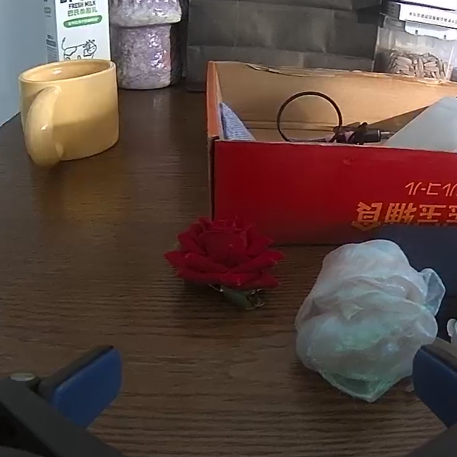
Q: Setting something down next to the plastic jug but not between the red rose at (225, 253) and the plastic jug, which side of the plastic jug should it go, right or left?
A: Right.
Q: To swap the places of the yellow mug and the red rose at (225, 253), which way in the image must the red rose at (225, 253) move, right or left?
A: Left.
Q: Suppose someone rolled the plastic jug directly at the yellow mug. Would it head toward the right or left of the photo?
A: Left.
